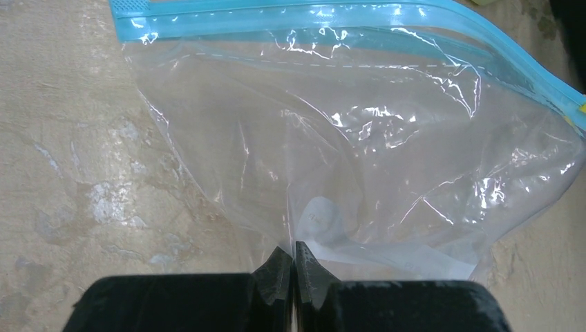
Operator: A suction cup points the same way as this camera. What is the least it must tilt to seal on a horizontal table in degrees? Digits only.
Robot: 11
